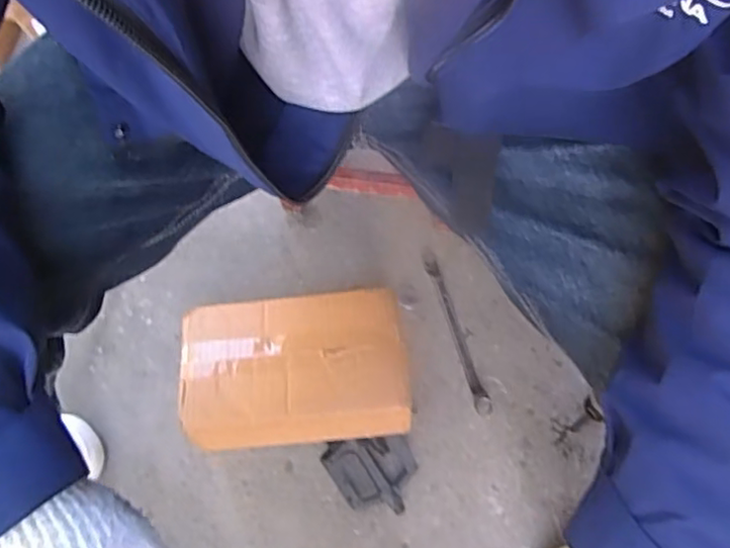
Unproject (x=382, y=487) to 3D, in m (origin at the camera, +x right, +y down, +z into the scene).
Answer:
(0.022, 0.261, 0.783)

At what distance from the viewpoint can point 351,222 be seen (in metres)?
0.890

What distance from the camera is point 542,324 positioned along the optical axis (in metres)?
0.475

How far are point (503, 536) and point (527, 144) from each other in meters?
0.524

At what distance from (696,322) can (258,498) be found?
0.607 meters

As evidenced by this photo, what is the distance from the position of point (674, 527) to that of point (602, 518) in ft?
0.140

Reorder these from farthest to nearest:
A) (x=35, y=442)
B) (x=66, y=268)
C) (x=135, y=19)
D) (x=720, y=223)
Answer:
(x=66, y=268), (x=720, y=223), (x=35, y=442), (x=135, y=19)

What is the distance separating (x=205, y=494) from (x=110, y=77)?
60.1 centimetres

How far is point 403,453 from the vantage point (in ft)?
2.627

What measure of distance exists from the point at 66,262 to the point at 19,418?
0.450ft

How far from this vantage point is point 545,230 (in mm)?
458

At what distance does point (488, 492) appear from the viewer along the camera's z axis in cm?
80.0

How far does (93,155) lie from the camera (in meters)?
0.414

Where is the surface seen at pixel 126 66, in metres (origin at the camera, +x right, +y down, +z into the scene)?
(-0.116, -0.101, 0.312)

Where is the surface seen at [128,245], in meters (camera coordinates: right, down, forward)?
(-0.164, -0.020, 0.445)

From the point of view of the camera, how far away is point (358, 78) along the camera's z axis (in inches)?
13.23

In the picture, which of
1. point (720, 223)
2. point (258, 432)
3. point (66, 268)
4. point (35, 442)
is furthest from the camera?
point (258, 432)

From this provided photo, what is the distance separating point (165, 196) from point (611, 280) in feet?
1.028

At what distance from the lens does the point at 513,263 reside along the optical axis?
1.563 ft

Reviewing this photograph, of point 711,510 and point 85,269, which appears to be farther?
point 85,269

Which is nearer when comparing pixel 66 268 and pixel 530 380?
pixel 66 268

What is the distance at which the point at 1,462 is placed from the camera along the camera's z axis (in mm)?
286

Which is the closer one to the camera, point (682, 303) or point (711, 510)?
point (711, 510)
